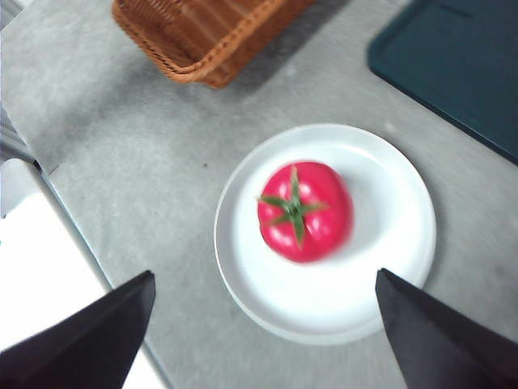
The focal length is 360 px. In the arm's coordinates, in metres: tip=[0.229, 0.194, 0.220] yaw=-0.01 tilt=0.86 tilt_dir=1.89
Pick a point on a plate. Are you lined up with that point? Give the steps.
Plate: pixel (404, 267)
Spot straight below the gripper: (347, 328)
Offset right in the image ≈ 0.047 m
Offset up in the image ≈ 0.043 m
Image right, in the arm's axes = (cos(yaw), sin(yaw)) = (cos(-0.01), sin(-0.01)) = (1.000, -0.010)
Image up, in the arm's axes = (-sin(yaw), cos(yaw)) = (0.010, 1.000)
Move = offset right × image right + offset up × image up = 0.047 × (1.000, -0.010) + 0.043 × (0.010, 1.000) = (0.047, 0.043) m
New position = tip + move = (0.229, 0.194) + (0.047, 0.043) = (0.276, 0.237) m
Length of the move = √(0.047² + 0.043²) = 0.064 m
Lined up (within 0.02 m)? 0.064 ≥ 0.02, so no
